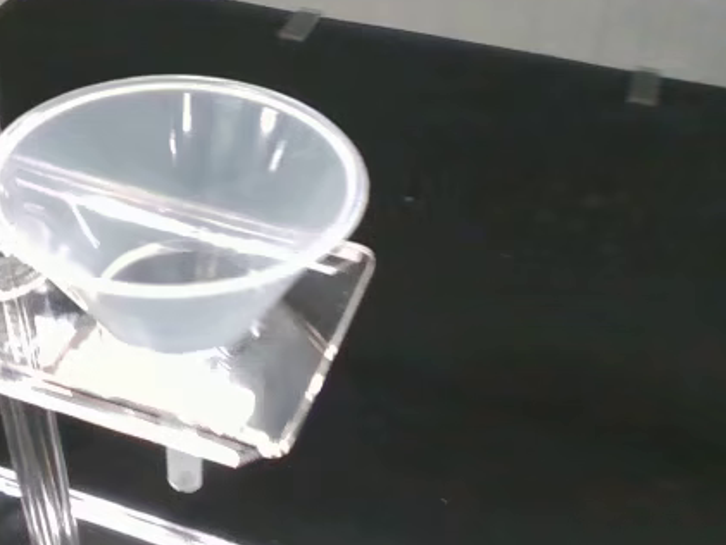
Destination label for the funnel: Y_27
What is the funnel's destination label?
The funnel's destination label is Y_27.
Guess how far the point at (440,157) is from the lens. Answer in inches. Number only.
25.4
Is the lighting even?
No, there are bright, overexposed reflections on the clear stand.
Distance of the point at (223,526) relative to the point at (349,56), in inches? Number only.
15.4
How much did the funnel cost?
Can't tell from the photo
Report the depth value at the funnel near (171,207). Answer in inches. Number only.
11.3
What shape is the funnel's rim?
Round
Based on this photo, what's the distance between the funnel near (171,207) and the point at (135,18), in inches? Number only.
19.9
